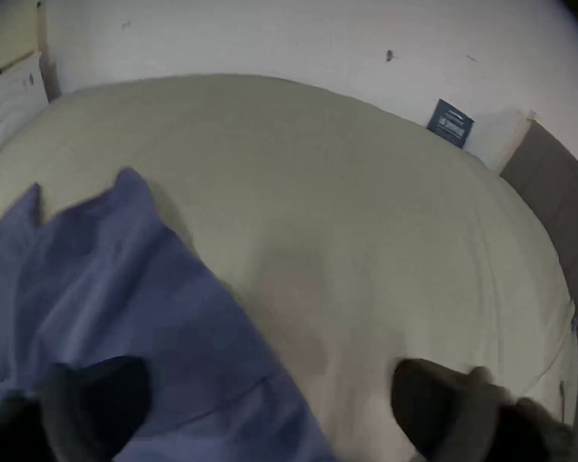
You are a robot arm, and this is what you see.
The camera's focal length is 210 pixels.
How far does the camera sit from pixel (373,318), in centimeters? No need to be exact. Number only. 12
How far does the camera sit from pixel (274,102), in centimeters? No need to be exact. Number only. 29
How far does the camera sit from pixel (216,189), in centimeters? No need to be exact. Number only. 15
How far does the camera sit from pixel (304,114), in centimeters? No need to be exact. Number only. 28
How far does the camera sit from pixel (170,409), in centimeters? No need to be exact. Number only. 6
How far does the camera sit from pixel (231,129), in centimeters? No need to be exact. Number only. 21
